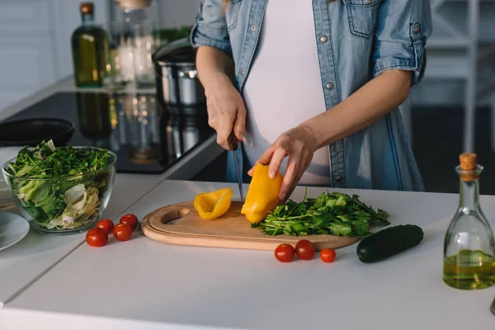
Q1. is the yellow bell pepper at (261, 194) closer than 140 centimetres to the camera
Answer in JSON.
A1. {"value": false}

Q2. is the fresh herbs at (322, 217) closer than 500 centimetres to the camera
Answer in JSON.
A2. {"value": true}

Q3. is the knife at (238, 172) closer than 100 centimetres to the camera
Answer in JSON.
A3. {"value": false}

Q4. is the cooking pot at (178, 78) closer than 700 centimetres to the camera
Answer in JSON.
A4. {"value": true}

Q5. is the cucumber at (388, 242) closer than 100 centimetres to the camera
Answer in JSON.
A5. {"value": false}

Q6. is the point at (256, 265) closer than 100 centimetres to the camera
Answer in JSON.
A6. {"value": false}

